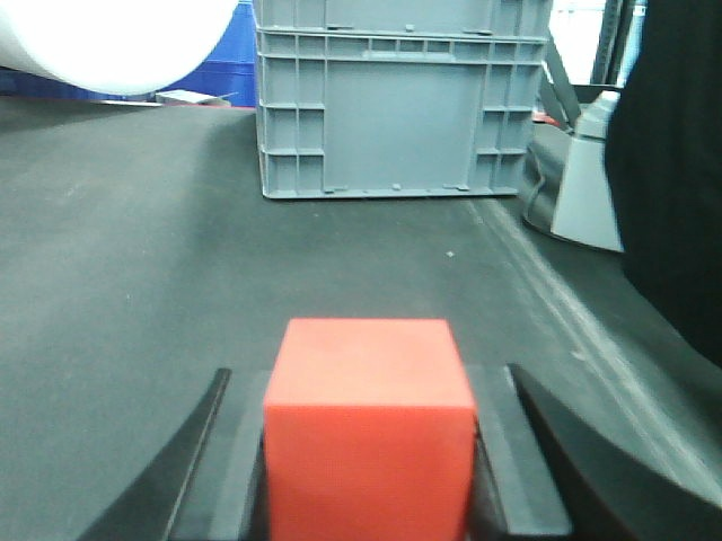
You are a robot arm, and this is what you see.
How far into the scene is the dark mat, counting from the camera?
Answer: 65 centimetres
how wide the grey crate is?
Answer: 22 centimetres
As seen in the photo, which lies farther from the camera: the grey crate or the magnetic block?
Answer: the grey crate
